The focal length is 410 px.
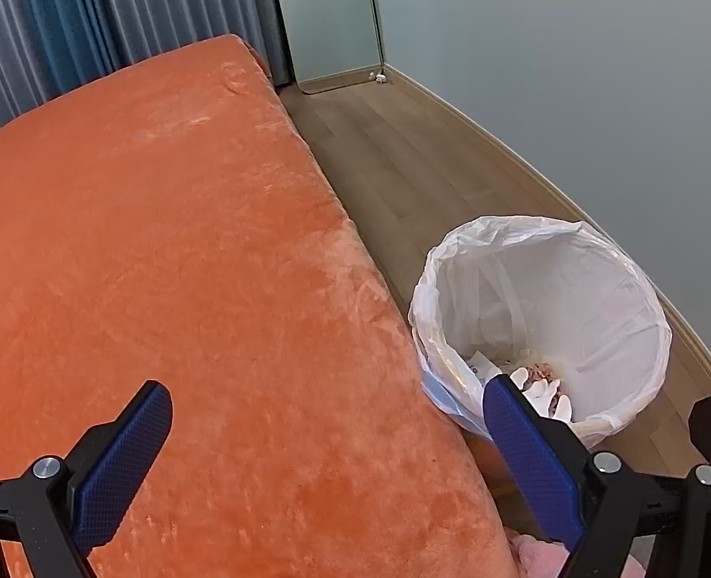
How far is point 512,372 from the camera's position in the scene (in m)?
0.49

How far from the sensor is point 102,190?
59.6 cm

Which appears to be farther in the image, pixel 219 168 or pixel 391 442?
pixel 219 168

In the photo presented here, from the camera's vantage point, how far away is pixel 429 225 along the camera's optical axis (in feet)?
3.92

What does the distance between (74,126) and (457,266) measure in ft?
3.52

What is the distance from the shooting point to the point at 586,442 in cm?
26.0

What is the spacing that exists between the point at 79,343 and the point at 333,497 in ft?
1.09

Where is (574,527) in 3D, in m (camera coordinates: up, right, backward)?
(-0.044, 0.041, -0.057)

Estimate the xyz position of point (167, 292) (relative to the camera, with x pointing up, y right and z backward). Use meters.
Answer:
(-0.006, -0.211, -0.423)

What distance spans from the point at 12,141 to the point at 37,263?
2.941 ft

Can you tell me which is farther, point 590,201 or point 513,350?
point 590,201

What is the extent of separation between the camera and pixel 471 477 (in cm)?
28.0

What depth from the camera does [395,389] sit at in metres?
0.33

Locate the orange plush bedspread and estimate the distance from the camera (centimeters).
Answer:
(113, 285), 43.9 centimeters

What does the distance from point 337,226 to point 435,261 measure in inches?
6.17

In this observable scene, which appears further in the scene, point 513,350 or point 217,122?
point 217,122

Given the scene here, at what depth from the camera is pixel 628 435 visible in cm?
71.8

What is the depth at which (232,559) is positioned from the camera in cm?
23.9
